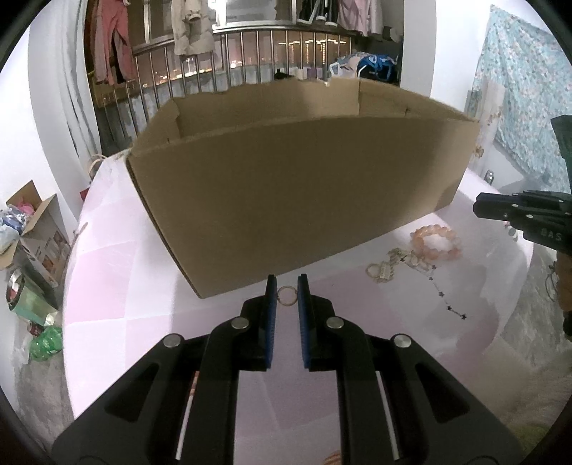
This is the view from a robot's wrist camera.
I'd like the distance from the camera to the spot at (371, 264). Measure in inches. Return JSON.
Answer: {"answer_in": 6.6}
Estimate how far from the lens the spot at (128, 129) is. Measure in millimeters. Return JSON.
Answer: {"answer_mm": 1683}
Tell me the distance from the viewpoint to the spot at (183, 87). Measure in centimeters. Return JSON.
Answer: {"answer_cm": 166.3}
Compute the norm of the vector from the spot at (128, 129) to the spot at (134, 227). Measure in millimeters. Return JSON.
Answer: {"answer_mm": 2339}
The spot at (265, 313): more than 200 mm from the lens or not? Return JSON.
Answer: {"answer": false}
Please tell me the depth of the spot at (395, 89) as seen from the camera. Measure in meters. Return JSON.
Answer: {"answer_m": 0.239}
